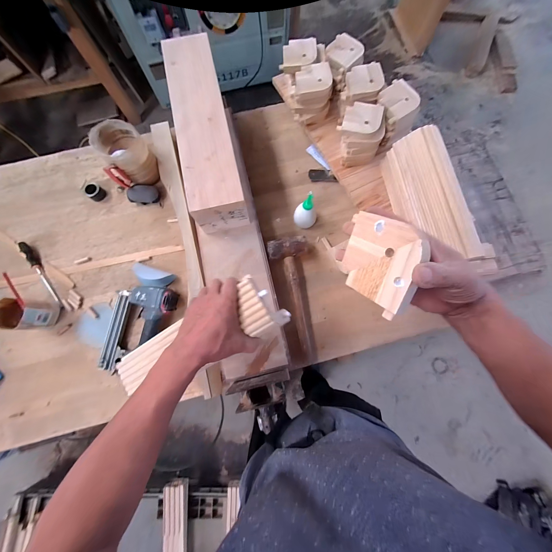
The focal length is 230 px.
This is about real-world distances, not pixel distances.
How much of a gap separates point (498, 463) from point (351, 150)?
175.5cm

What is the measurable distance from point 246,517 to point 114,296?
603mm

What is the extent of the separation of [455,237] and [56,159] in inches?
45.23

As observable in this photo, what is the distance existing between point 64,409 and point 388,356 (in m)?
1.421

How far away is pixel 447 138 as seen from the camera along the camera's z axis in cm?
156.2

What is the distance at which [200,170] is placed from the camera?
0.513 m

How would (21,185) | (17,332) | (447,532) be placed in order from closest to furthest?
(447,532) → (17,332) → (21,185)

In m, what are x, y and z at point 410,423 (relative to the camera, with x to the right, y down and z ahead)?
(0.761, 0.836, 1.321)

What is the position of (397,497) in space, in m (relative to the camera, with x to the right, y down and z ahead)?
(0.116, 0.211, 0.223)

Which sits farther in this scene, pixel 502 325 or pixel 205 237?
pixel 205 237

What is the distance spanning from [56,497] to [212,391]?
325 millimetres

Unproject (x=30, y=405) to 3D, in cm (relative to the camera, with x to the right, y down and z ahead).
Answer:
(-59.4, 31.3, 56.5)

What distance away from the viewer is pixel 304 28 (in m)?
1.673

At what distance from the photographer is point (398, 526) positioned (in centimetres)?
20.1

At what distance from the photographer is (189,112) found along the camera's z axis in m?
0.545

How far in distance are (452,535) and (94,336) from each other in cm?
73.3

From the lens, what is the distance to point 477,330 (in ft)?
0.944

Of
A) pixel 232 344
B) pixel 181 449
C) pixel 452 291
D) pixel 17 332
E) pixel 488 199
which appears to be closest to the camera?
pixel 452 291

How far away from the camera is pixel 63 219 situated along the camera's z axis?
68.4cm

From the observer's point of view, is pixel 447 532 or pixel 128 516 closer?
pixel 447 532

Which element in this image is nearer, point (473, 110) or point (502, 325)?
point (502, 325)

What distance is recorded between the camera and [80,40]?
45.09 inches

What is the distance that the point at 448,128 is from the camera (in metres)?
1.552
